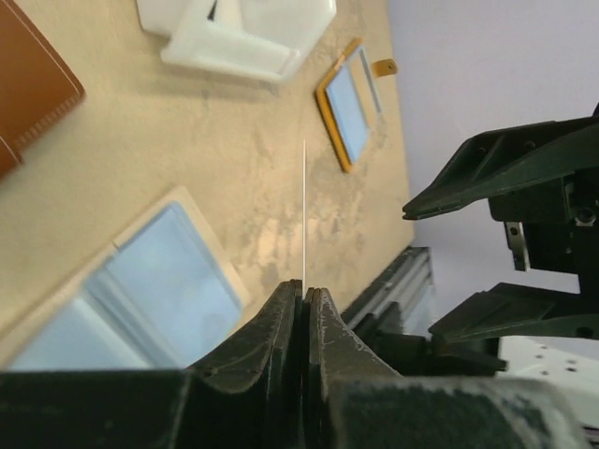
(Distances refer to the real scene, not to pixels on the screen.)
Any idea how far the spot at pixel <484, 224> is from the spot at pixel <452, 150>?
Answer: Straight line: 14.0 centimeters.
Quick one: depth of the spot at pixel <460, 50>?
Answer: Close to 61.6 centimeters.
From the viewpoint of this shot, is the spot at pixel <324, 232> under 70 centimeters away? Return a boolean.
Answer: True
